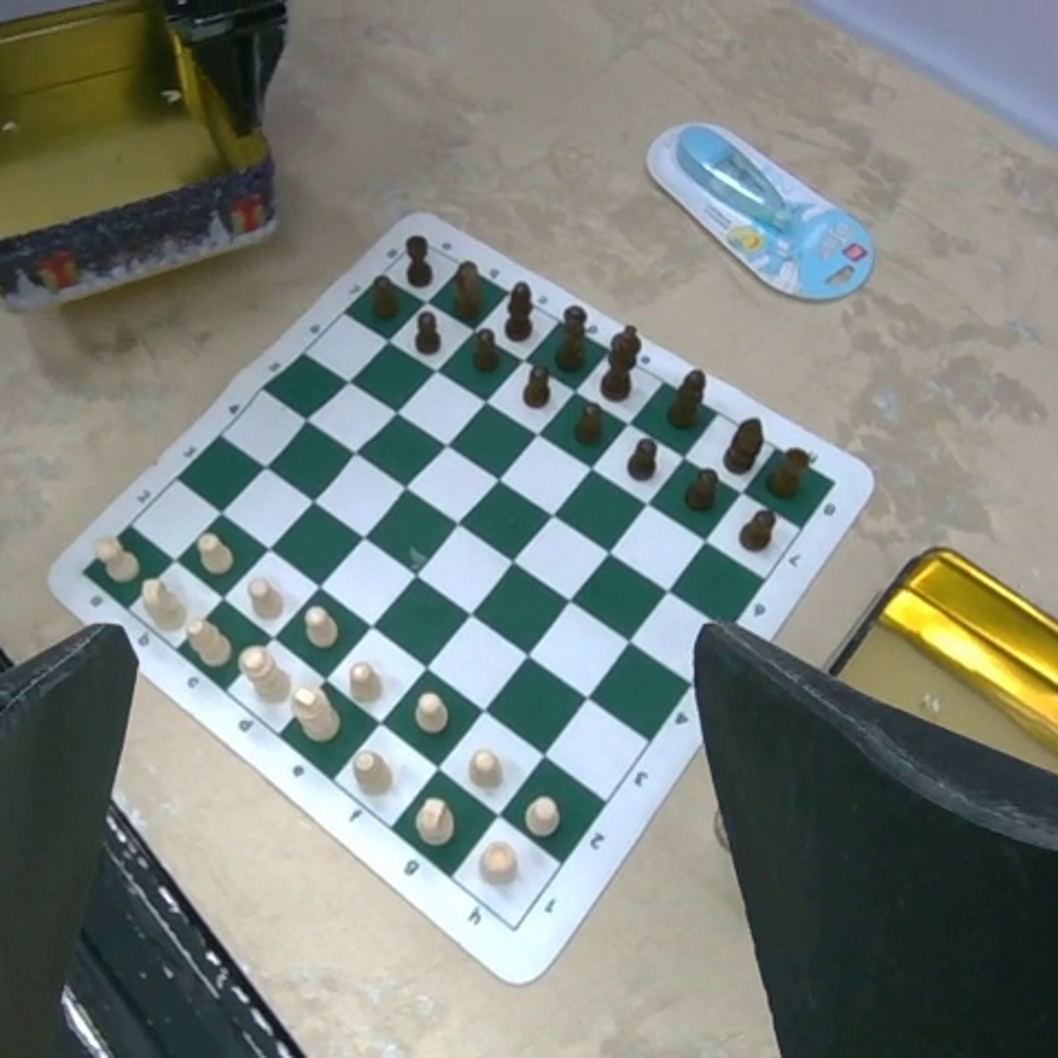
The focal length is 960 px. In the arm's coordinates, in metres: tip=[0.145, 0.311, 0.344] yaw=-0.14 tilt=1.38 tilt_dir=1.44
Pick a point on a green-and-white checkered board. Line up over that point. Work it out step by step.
Green-and-white checkered board: pixel (523, 578)
Spot straight below the gripper: (465, 909)
Offset right in the image ≈ 0.034 m
Offset up in the image ≈ 0.165 m
Image right, in the arm's axes = (cos(yaw), sin(yaw)) = (cos(-0.14), sin(-0.14)) = (0.990, -0.140)
Image up, in the arm's axes = (-sin(yaw), cos(yaw)) = (0.140, 0.990)
Move = offset right × image right + offset up × image up = 0.034 × (0.990, -0.140) + 0.165 × (0.140, 0.990) = (0.057, 0.159) m
New position = tip + move = (0.145, 0.311) + (0.057, 0.159) = (0.202, 0.470) m
Distance to move = √(0.057² + 0.159²) = 0.169 m
Already lined up (within 0.02 m)? 0.169 ≥ 0.02, so no
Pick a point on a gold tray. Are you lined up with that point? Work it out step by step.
Gold tray: pixel (957, 651)
Spot straight below the gripper: (465, 909)
Offset right in the image ≈ 0.251 m
Offset up in the image ≈ 0.118 m
Image right, in the arm's axes = (cos(yaw), sin(yaw)) = (cos(-0.14), sin(-0.14)) = (0.990, -0.140)
Image up, in the arm's axes = (-sin(yaw), cos(yaw)) = (0.140, 0.990)
Move = offset right × image right + offset up × image up = 0.251 × (0.990, -0.140) + 0.118 × (0.140, 0.990) = (0.265, 0.082) m
New position = tip + move = (0.145, 0.311) + (0.265, 0.082) = (0.410, 0.393) m
Distance to move = √(0.265² + 0.082²) = 0.277 m
Lined up (within 0.02 m)? 0.277 ≥ 0.02, so no
